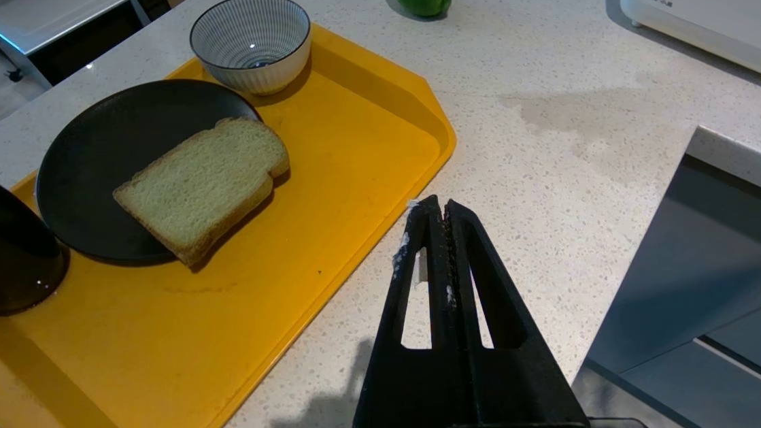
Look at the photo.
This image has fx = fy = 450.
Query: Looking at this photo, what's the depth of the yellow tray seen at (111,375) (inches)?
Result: 13.0 inches
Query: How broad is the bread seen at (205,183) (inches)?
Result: 5.2 inches
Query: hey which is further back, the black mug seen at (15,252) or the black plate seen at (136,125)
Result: The black plate
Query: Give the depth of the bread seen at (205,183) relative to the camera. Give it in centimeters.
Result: 37.2 centimeters
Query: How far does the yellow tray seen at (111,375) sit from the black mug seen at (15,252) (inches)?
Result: 4.3 inches
